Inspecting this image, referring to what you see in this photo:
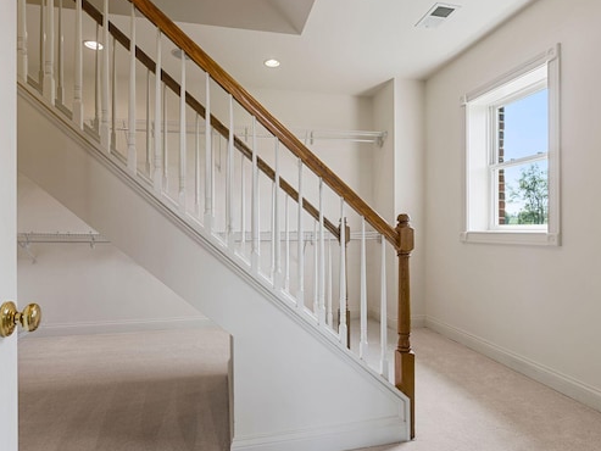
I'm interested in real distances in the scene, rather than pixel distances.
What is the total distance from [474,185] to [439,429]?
2.03 m

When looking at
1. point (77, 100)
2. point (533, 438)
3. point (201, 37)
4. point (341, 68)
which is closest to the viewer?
point (77, 100)

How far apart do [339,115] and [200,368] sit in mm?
2927

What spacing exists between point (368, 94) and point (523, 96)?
5.50 feet

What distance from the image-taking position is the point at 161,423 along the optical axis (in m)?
1.99

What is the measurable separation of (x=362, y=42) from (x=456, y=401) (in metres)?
2.68

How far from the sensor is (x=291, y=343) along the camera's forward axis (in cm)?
169

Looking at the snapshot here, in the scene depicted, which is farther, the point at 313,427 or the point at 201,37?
the point at 201,37

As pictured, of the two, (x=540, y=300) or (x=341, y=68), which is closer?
(x=540, y=300)

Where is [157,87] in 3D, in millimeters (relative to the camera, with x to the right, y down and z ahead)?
(-593, -576, 1559)

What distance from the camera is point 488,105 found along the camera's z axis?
124 inches

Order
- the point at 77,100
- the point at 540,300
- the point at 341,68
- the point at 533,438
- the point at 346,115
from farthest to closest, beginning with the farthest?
1. the point at 346,115
2. the point at 341,68
3. the point at 540,300
4. the point at 533,438
5. the point at 77,100

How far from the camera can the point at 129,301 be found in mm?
3751

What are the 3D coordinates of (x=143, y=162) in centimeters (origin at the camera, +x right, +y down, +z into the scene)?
(-154, -62, 368)

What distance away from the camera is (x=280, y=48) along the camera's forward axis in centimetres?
313

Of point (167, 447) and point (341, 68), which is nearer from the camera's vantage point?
point (167, 447)

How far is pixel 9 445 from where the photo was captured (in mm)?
720

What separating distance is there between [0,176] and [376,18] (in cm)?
265

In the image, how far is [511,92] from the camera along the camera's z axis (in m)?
2.88

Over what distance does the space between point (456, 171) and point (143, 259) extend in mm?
2757

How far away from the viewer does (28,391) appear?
2.36m

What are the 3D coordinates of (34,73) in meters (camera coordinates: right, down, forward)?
(-2.53, -1.44, 3.56)

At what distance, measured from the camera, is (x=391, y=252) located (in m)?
3.80
